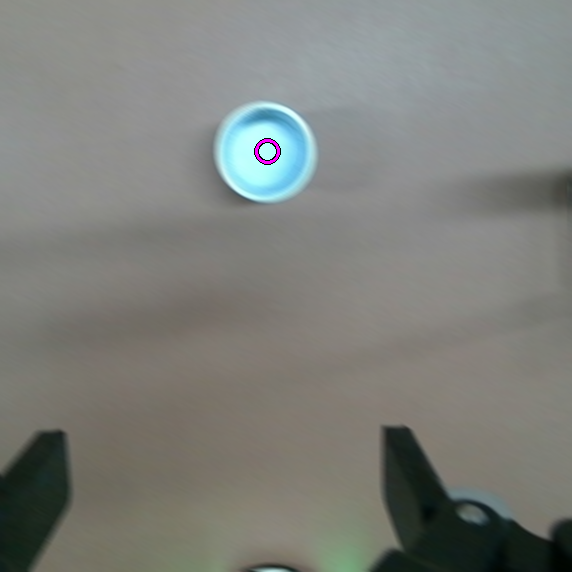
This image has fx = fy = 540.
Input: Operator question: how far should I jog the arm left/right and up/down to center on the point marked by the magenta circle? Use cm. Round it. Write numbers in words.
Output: Right: two centimetres, up: eleven centimetres.
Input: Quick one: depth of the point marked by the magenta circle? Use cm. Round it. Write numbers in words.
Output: Fifty-six centimetres.
